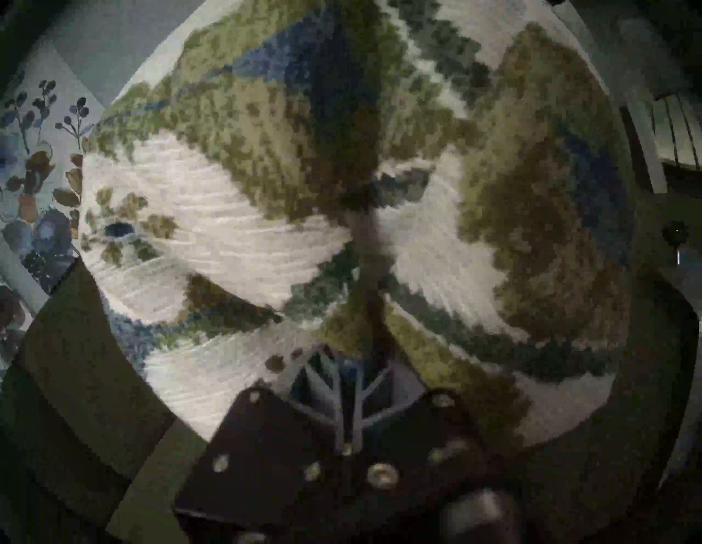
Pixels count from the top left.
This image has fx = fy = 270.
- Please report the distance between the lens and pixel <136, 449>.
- 442 mm
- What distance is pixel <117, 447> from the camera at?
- 429 mm
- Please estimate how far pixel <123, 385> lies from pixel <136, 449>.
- 137 mm
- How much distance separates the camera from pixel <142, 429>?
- 454 mm
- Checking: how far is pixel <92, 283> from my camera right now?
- 510 mm
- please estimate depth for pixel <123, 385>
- 464 mm
